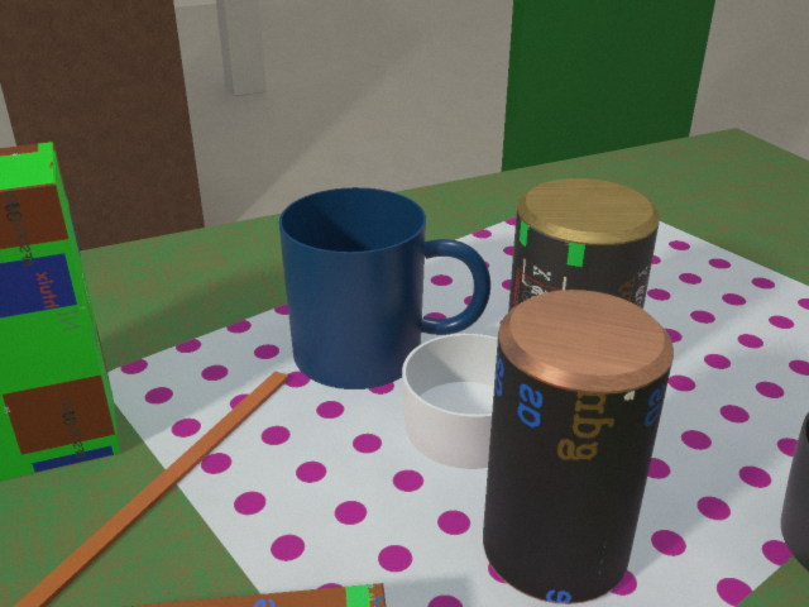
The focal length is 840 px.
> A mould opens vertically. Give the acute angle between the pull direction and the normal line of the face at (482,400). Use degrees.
approximately 0 degrees
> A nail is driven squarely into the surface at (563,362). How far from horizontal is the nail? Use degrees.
approximately 89 degrees
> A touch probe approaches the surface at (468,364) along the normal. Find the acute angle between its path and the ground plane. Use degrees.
approximately 3 degrees
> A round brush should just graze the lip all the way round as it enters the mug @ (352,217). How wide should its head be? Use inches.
approximately 3.1 inches
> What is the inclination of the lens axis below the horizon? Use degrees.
approximately 32 degrees
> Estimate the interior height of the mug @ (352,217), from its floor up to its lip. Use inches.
approximately 3.4 inches
